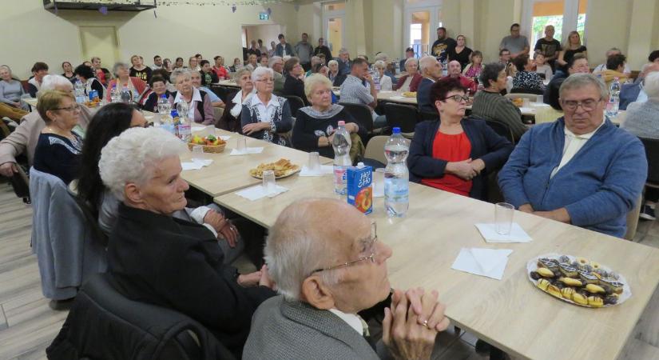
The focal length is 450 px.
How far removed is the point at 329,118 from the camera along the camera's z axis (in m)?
3.60

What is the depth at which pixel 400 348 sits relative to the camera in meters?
1.14

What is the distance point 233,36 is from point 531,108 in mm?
11606

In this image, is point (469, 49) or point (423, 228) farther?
point (469, 49)

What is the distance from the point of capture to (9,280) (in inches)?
120

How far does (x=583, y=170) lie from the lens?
2139mm

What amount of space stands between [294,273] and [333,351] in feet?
0.58

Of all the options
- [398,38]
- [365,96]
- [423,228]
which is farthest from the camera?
[398,38]

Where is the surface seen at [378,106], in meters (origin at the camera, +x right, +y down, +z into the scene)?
(0.69, -1.03, 6.29)

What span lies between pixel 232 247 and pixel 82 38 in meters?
11.9

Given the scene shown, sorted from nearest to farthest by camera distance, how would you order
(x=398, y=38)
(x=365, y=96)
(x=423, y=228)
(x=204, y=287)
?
(x=204, y=287)
(x=423, y=228)
(x=365, y=96)
(x=398, y=38)

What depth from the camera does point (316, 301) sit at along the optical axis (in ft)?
3.15

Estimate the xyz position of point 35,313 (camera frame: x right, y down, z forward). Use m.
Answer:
(-1.75, 0.79, 2.66)

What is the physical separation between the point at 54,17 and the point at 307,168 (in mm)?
11618

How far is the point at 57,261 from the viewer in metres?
2.53

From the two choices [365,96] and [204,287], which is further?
[365,96]

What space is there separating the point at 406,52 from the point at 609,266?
10685 millimetres

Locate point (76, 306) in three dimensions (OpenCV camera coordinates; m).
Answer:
(-0.62, 0.31, 1.09)

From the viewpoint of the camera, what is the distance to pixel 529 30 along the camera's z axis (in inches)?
388

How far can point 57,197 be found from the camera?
2.39 m

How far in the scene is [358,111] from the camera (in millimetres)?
4727

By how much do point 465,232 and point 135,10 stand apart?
42.3ft

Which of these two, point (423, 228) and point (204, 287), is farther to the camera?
point (423, 228)
